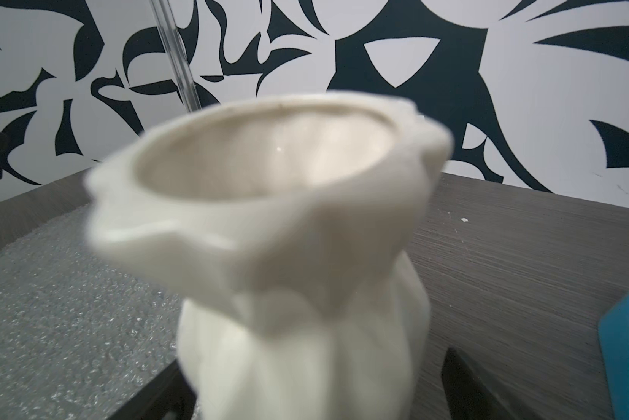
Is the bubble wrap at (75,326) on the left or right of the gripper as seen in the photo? Compared with the jaws, the bubble wrap is off to the left.
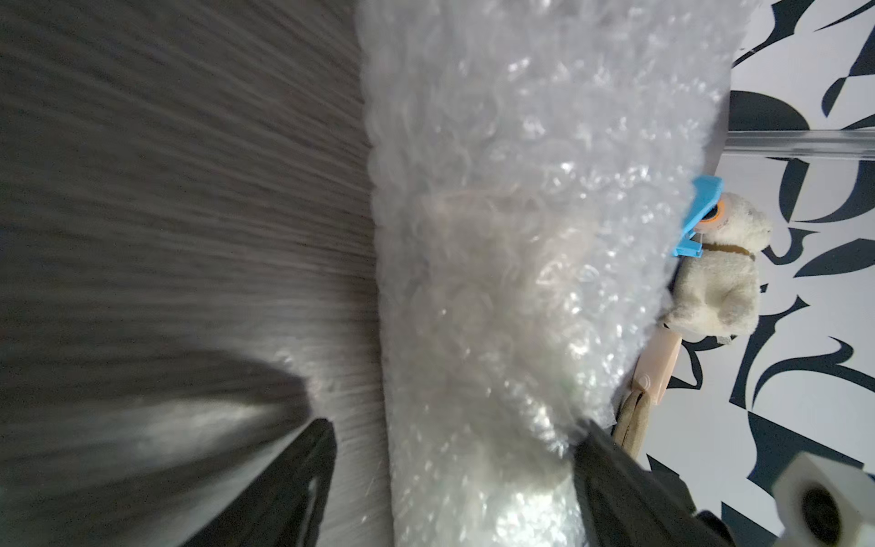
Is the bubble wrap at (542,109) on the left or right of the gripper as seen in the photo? Compared with the jaws, the bubble wrap is off to the right.
